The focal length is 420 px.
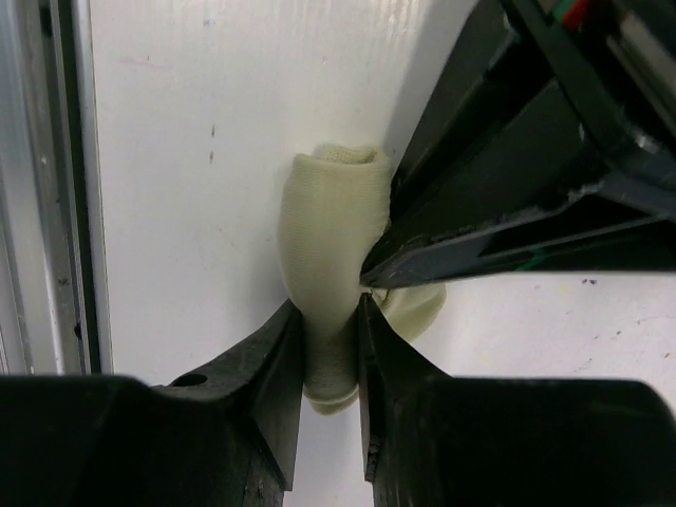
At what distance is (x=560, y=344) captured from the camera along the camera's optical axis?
0.577 ft

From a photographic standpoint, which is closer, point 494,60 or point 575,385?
point 575,385

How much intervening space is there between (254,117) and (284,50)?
0.069 feet

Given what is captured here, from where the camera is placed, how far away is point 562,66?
70 mm

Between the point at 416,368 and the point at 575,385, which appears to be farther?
the point at 416,368

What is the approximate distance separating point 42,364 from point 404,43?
6.55 inches

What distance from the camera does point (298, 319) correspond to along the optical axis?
11.9cm

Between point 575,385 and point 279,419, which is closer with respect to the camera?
point 575,385

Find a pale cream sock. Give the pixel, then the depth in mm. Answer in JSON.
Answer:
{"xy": [327, 211], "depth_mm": 112}

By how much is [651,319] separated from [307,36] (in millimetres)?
178

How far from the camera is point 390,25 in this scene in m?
0.119

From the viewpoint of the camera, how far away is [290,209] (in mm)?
118

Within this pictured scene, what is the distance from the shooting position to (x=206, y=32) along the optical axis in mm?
114

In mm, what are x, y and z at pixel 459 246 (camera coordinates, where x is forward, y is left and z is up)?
(100, -27, 1)

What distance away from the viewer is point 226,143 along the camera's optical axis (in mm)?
127

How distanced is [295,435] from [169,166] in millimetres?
88

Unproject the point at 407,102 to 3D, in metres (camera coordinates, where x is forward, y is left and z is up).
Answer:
(0.128, -0.019, 0.046)

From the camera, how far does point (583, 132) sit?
0.064m
